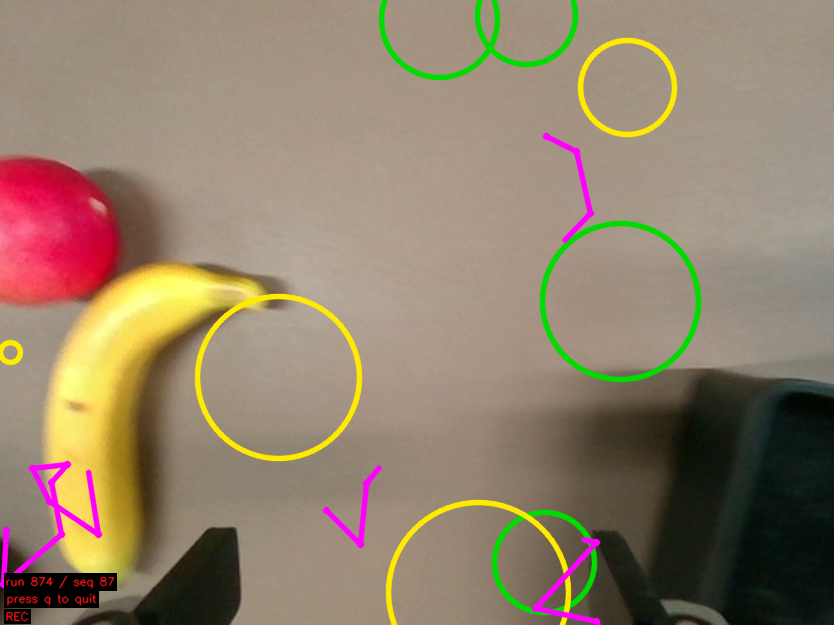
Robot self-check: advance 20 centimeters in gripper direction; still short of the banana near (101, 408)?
No.
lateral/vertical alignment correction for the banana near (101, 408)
17.1 centimeters to the left, 1.3 centimeters up.
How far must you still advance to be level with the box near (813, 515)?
13.3 centimeters.
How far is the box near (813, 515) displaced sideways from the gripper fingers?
19.5 centimeters to the right.
